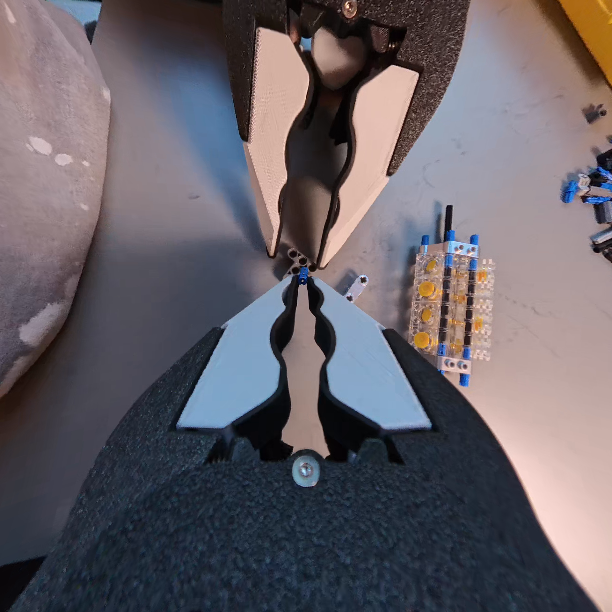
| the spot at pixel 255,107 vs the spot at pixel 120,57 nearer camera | The spot at pixel 255,107. |
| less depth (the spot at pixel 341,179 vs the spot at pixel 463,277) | The spot at pixel 341,179. |
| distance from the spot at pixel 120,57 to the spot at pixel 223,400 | 10.2 inches. |
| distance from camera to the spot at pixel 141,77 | 7.2 inches. |
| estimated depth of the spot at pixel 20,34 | 5.5 inches. |
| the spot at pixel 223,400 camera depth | 2.8 inches. |
